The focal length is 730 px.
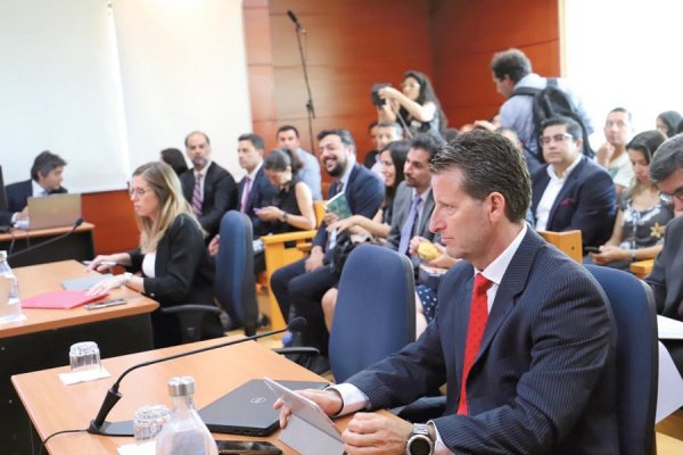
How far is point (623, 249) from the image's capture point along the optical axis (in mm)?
3760

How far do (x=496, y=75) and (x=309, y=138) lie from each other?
152 inches

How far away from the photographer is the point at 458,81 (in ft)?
29.2

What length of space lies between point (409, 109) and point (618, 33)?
2386mm

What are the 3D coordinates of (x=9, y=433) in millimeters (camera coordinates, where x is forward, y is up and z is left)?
(2795, -789, 1268)

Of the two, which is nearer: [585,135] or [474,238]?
[474,238]

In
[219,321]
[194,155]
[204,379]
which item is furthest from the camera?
[194,155]

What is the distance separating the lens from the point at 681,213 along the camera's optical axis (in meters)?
2.72

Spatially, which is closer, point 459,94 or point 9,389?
point 9,389

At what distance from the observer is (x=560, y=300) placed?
4.80ft

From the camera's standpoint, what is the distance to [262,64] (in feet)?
24.3

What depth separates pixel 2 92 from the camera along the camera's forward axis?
6.55 meters

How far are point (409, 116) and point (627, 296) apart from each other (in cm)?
451

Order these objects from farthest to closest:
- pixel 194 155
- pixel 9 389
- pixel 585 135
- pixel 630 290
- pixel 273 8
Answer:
pixel 273 8 > pixel 194 155 > pixel 585 135 > pixel 9 389 > pixel 630 290

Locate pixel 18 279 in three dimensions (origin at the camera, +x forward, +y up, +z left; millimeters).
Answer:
(3666, -260, 1617)

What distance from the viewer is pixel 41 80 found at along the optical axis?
263 inches

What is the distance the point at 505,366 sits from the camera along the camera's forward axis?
154cm

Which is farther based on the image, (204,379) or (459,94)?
(459,94)

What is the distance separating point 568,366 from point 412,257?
2062 millimetres

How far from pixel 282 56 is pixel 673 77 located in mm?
4259

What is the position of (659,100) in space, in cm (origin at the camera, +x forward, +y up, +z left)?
(644, 112, -280)

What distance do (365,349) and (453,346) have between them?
0.56 m

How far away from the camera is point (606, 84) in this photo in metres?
6.89
